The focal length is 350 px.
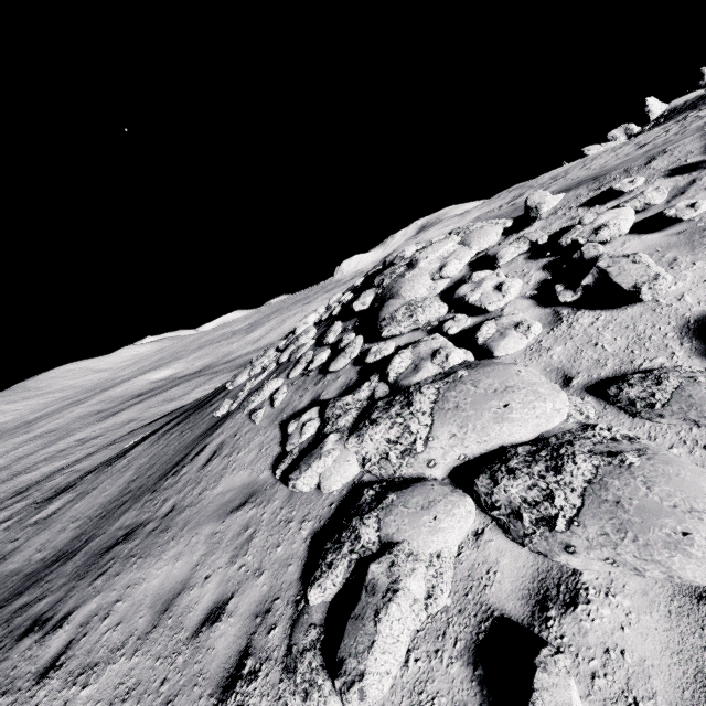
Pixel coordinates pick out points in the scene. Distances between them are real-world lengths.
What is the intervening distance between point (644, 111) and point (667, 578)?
66.8 m

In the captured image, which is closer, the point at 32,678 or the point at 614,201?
the point at 32,678

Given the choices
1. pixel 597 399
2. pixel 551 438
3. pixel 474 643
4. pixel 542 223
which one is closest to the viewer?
pixel 474 643

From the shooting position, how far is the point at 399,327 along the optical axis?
7461 mm

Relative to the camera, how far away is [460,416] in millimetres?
4336

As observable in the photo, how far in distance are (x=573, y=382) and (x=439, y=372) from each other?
175 centimetres

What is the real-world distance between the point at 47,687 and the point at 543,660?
692 centimetres

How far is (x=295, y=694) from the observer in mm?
3201

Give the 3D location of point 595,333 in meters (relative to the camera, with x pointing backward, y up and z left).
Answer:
(-4.67, 0.26, -3.20)

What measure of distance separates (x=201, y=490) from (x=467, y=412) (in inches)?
253

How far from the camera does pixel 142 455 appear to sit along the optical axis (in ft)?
51.0

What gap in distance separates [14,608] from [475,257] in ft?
45.1

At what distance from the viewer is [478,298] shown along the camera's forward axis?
21.3 feet

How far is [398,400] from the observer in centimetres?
527

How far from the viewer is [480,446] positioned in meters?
4.03

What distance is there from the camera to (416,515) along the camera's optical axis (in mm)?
3762

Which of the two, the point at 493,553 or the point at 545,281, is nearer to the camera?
the point at 493,553

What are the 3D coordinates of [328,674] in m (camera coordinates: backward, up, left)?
(-3.14, -2.86, 0.22)

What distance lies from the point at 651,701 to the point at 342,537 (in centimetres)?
276

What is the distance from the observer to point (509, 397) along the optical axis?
411 centimetres

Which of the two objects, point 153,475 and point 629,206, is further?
point 153,475

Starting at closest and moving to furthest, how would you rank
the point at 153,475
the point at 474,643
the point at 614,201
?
the point at 474,643 → the point at 614,201 → the point at 153,475

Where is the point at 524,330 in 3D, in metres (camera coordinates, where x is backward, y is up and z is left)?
(-5.12, 0.33, -2.49)
